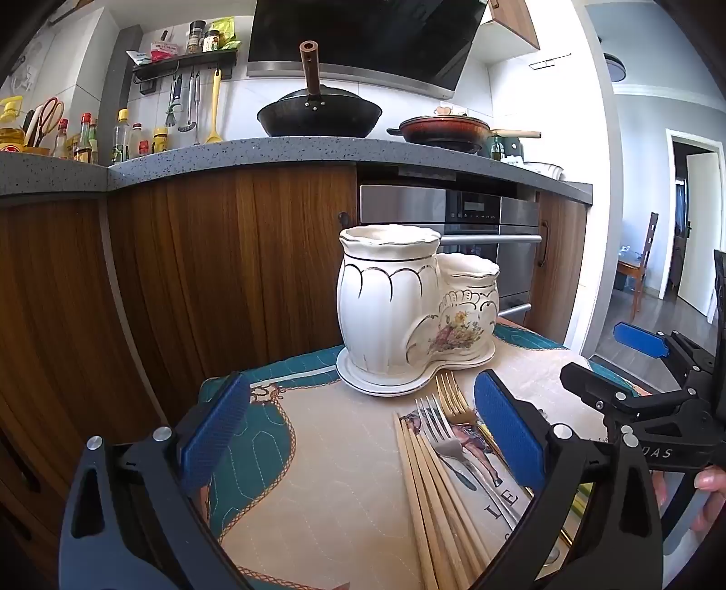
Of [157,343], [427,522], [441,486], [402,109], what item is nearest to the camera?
[427,522]

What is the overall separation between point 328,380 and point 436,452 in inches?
5.37

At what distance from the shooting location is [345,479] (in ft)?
0.56

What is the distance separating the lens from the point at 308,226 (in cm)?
47.7

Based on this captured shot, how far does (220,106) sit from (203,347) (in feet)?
2.83

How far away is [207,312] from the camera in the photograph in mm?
453

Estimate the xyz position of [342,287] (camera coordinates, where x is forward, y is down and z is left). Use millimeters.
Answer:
(232, -8, 14)

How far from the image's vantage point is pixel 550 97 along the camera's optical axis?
804 millimetres

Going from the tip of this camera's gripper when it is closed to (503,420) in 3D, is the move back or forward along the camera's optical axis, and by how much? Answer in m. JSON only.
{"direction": "back", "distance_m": 0.052}

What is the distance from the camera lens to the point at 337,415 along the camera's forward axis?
23.6cm

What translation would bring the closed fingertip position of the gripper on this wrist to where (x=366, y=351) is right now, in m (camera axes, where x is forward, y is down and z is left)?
(0.105, 0.011, -0.006)

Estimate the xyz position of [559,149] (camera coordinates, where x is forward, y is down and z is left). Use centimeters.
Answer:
(88.0, -66.5, -89.7)

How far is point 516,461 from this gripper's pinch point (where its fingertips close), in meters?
0.08

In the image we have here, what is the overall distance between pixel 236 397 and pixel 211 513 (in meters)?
0.13

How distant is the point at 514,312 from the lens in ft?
2.38

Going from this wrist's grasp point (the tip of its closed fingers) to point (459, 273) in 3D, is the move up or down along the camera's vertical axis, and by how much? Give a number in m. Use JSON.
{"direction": "up", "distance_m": 0.057}

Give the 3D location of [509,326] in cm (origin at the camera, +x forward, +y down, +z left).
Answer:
(38.4, 4.4, -23.1)

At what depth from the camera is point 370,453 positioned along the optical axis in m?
0.20

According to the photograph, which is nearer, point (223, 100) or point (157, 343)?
point (157, 343)

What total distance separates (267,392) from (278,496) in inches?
4.64

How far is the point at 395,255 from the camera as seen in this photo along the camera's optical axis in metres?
0.20

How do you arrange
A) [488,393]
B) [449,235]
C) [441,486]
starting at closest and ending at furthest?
[488,393]
[441,486]
[449,235]

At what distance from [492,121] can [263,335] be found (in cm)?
152.9

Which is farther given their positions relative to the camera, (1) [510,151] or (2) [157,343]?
(1) [510,151]

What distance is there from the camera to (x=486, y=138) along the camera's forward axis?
0.78 metres

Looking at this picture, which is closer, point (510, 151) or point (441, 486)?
point (441, 486)

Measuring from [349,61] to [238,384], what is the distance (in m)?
1.17
